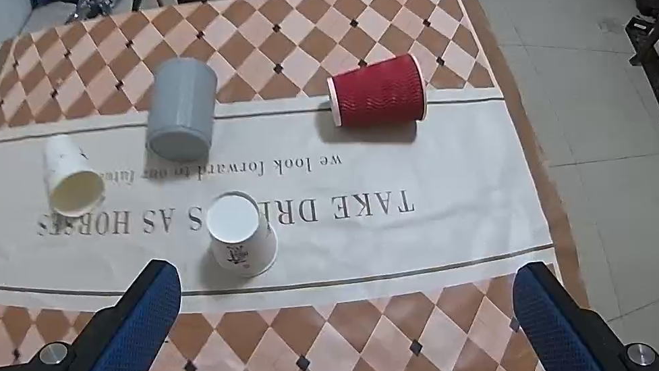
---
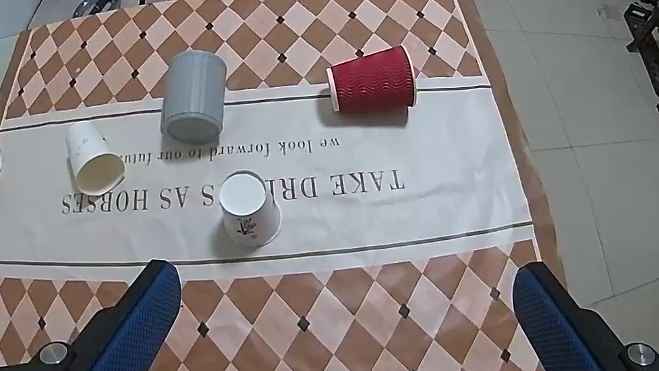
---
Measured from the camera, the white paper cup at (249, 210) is 0.436 m away.
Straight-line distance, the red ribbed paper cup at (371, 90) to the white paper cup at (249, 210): 0.231 m.
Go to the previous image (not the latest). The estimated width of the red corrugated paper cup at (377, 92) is 0.080 m.
